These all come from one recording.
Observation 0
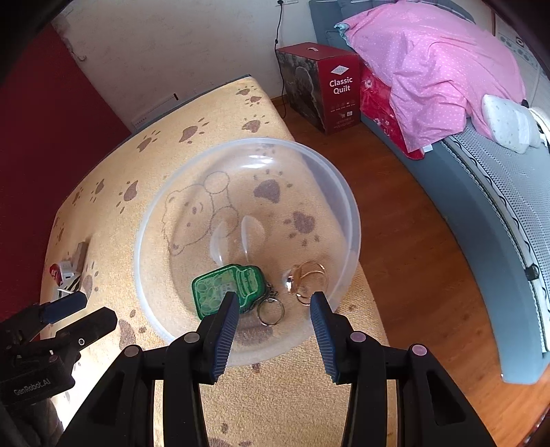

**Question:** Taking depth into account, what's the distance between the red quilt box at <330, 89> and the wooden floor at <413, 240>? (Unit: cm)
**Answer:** Roughly 89.3 cm.

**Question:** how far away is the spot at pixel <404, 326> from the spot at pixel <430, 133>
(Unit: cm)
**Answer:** Roughly 82.0 cm.

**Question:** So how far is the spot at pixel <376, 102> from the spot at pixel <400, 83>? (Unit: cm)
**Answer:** Roughly 26.7 cm.

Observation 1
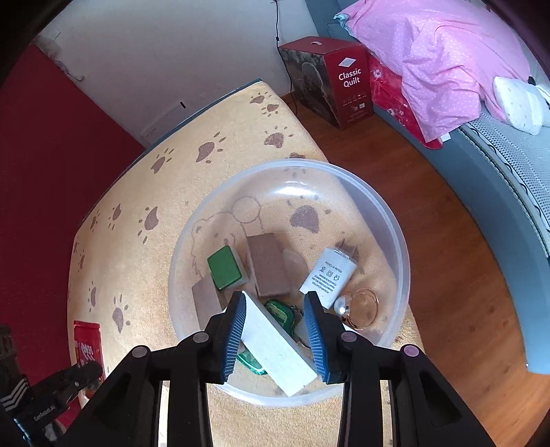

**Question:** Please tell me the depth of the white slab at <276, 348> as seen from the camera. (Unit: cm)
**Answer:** Roughly 14.3 cm.

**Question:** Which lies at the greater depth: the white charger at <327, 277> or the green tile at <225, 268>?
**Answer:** The green tile.

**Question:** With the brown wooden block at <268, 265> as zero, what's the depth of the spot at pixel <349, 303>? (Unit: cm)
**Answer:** Roughly -3.3 cm.

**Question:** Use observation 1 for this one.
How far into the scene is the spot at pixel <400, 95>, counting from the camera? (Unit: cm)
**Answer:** Roughly 72.6 cm.

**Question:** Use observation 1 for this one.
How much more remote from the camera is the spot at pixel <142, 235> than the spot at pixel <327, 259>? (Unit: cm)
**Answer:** Roughly 13.4 cm.

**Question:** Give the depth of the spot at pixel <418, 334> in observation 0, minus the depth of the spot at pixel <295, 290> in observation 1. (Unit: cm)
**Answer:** 47.7 cm.

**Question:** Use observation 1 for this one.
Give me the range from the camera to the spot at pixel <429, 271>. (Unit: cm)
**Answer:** Roughly 71.0 cm.

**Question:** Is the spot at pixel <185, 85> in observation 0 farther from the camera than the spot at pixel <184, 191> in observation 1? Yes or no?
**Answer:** Yes.

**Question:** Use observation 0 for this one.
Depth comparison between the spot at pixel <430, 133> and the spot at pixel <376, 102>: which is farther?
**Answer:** The spot at pixel <376, 102>.

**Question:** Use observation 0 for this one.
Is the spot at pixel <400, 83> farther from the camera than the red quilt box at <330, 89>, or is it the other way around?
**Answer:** The red quilt box at <330, 89>.

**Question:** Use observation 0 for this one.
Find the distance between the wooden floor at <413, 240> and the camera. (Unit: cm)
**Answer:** Roughly 81.8 cm.

